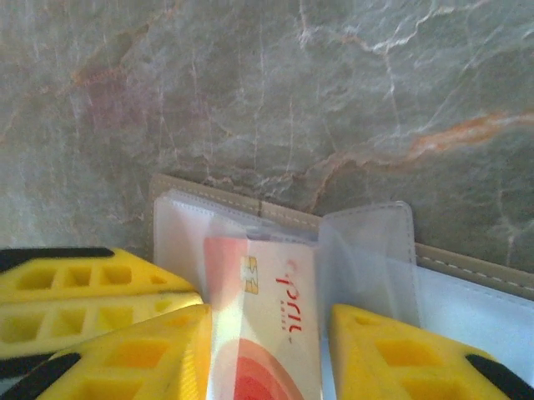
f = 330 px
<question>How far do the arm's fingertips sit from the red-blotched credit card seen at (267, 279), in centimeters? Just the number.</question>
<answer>1.1</answer>
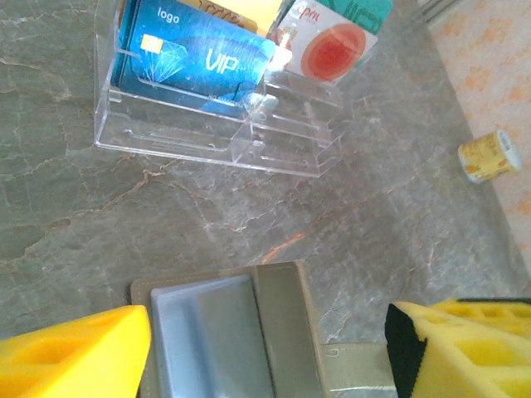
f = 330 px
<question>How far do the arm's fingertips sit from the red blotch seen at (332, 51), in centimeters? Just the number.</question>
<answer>23.0</answer>
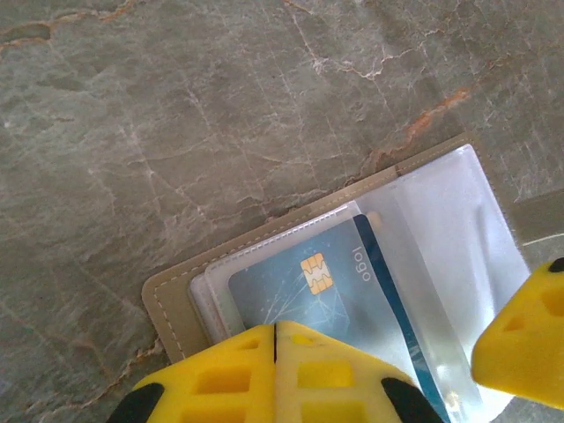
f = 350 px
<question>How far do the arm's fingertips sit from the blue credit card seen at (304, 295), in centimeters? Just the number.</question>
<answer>2.0</answer>
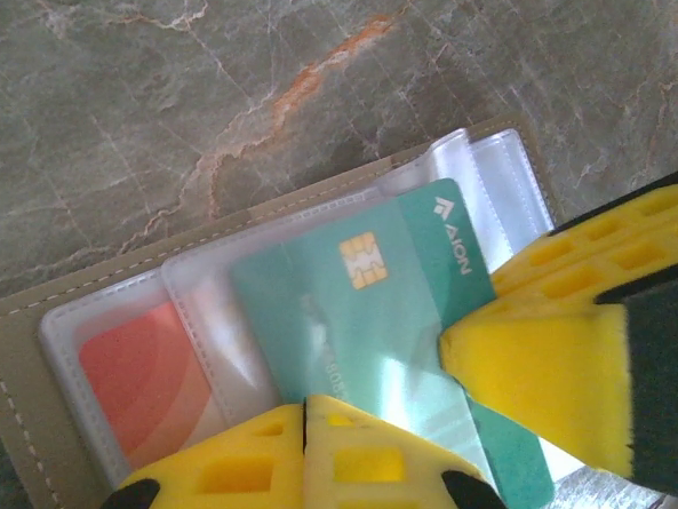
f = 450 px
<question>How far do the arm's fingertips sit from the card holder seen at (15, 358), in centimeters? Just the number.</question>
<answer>5.8</answer>
